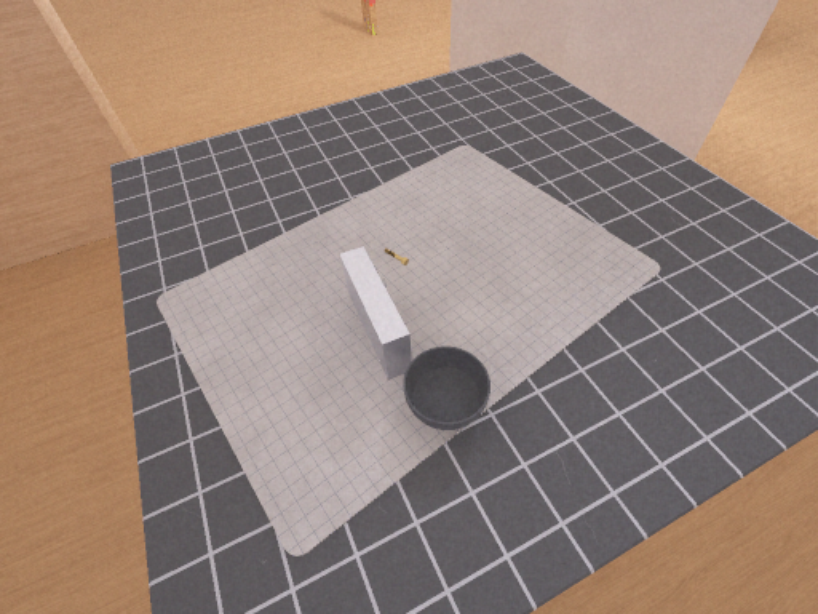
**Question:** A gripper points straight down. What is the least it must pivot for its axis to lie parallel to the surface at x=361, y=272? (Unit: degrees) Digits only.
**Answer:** 90

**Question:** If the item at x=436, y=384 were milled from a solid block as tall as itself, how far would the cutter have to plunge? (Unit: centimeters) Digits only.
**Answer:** 2

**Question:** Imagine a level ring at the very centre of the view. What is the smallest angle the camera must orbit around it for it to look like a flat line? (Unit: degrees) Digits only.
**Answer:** 52

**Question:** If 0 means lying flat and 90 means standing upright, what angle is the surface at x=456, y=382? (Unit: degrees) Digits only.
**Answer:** 0

